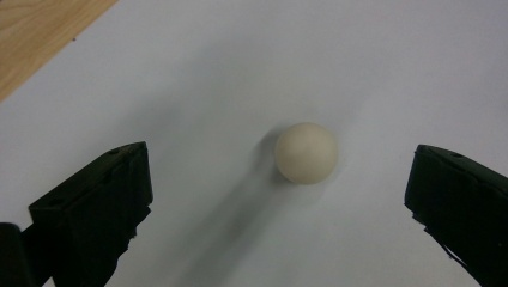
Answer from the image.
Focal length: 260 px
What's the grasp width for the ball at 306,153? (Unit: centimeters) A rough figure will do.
Approx. 4 centimeters.

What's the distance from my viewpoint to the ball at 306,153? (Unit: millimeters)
Approx. 151 millimeters.

